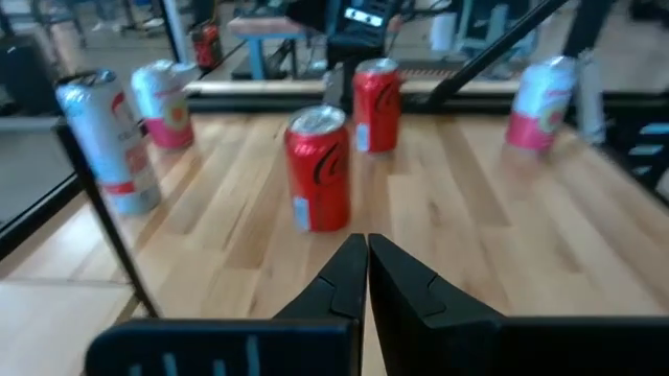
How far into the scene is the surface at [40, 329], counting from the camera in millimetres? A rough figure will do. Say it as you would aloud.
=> Two hundred thirty-three millimetres
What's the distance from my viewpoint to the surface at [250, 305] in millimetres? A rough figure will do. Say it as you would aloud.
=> Two hundred ninety-nine millimetres
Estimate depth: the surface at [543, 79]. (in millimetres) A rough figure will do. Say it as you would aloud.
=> Four hundred forty-five millimetres
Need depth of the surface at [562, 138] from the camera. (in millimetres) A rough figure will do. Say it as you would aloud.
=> Five hundred thirty-seven millimetres
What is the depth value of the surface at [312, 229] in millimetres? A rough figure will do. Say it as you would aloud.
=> Three hundred sixty-seven millimetres
